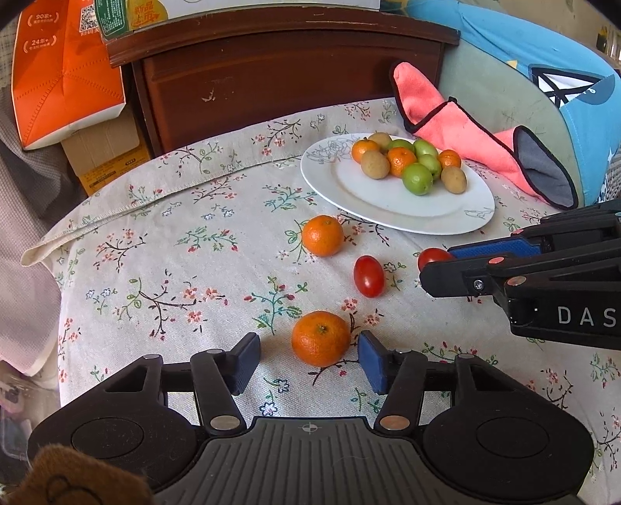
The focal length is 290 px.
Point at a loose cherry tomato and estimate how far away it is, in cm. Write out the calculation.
Position in the image: (369, 276)
Edges: (369, 255), (369, 298)
Size in the image = 298 − 255 = 43 px
Actual size ≈ 2.9 cm
Distance from the camera = focal length × actual size ÷ size in the image = 290 × 2.9 ÷ 43 = 19.6 cm
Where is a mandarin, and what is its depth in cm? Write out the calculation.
Position in the image: (320, 338)
Edges: (297, 321), (343, 355)
Size in the image = √((343 − 297)² + (355 − 321)²) = 57 px
Actual size ≈ 3.0 cm
Distance from the camera = focal length × actual size ÷ size in the image = 290 × 3.0 ÷ 57 = 15.3 cm
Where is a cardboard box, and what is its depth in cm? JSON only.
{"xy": [109, 155], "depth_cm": 33.6}
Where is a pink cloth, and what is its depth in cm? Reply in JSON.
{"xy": [466, 132], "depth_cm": 34.3}
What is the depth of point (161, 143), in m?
0.280
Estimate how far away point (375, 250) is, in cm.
21.7
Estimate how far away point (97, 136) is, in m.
0.302
